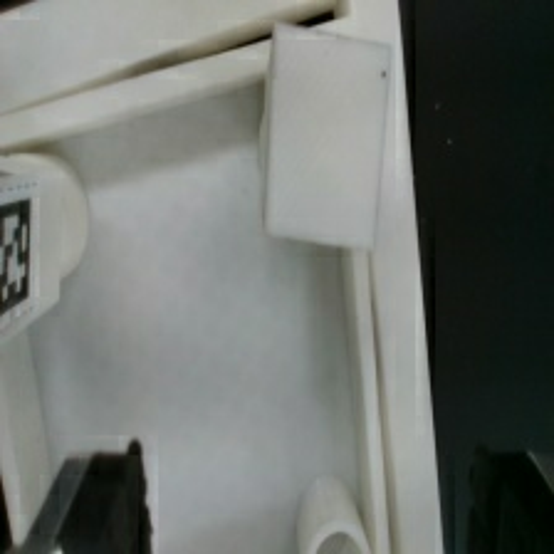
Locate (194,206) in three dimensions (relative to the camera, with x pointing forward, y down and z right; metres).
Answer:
(0.192, -0.018, -0.043)

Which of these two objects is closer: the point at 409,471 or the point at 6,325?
the point at 6,325

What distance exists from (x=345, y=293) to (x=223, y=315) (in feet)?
0.20

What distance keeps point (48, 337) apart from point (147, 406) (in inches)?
1.97

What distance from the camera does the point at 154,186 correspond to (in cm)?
18.9

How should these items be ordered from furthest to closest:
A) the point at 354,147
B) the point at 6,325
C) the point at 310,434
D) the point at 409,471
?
the point at 310,434
the point at 409,471
the point at 6,325
the point at 354,147

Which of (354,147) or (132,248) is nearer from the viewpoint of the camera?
(354,147)

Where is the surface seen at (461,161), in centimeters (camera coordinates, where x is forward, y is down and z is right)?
(20.2, -3.2, 9.3)

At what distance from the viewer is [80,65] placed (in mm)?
156

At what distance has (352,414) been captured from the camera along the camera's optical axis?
209 millimetres

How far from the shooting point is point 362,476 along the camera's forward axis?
204mm

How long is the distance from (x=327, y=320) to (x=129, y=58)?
0.12 meters

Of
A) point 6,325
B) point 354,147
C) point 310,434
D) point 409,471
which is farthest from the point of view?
point 310,434

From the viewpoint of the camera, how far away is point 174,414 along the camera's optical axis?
201mm

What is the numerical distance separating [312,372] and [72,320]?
12.0 centimetres

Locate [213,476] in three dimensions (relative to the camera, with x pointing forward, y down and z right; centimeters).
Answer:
(20.6, 6.0, -3.5)

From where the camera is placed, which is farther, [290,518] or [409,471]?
[290,518]

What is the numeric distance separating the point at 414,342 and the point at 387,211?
36mm

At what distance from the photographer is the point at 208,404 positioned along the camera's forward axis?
202mm

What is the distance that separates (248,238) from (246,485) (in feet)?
0.24

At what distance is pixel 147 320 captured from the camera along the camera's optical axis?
195mm

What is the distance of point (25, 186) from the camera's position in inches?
5.34

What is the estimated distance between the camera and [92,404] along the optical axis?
196 mm
